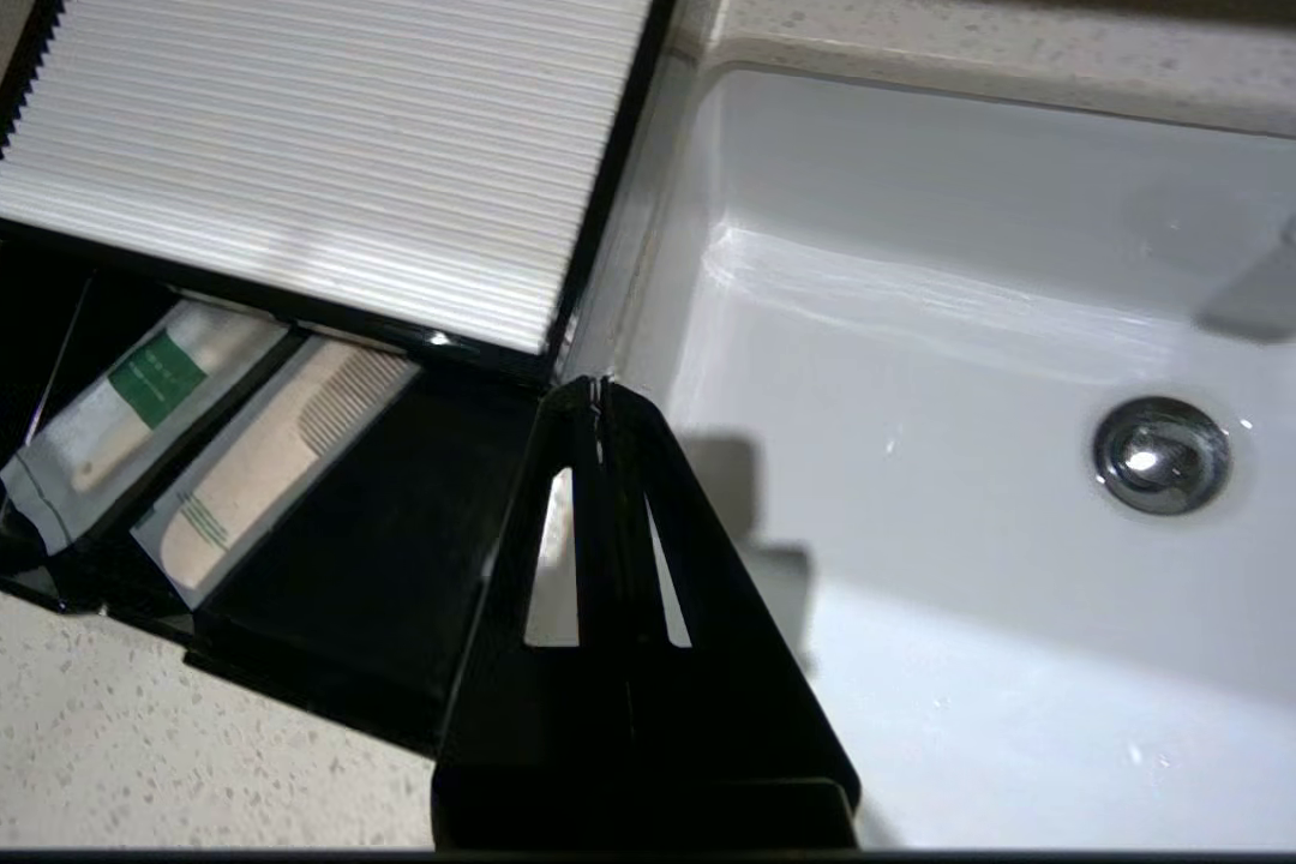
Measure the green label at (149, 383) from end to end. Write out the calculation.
True size: about 2.8 cm
Endpoints: (128, 404), (184, 352)
Size in the image = sqrt((184 - 128)^2 + (404 - 352)^2) = 76 px
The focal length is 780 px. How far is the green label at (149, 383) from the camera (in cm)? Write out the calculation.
Distance = focal length * true size / size in the image = 780 * 2.8 / 76 = 28.7 cm
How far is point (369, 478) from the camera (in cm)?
28.0
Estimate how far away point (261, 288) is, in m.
0.23
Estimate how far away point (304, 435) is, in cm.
26.7
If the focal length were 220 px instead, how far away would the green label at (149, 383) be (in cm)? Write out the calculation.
Distance = focal length * true size / size in the image = 220 * 2.8 / 76 = 8.1 cm
